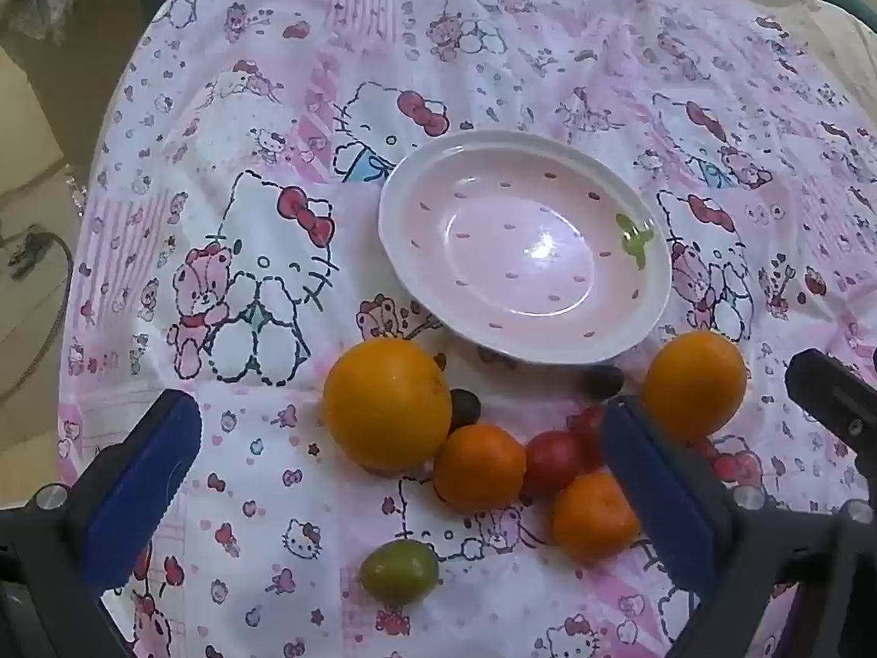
1. need width of the large orange @ (385,393)
Answer in centimeters. Roughly is fine.
5
2. Work out how far the pink strawberry-print plate is from the camera's viewpoint. Answer in centimeters. Roughly is fine.
32
3. Of the green fruit @ (402,569) and the printed cloth @ (342,37), which lies nearer to the camera?
green fruit
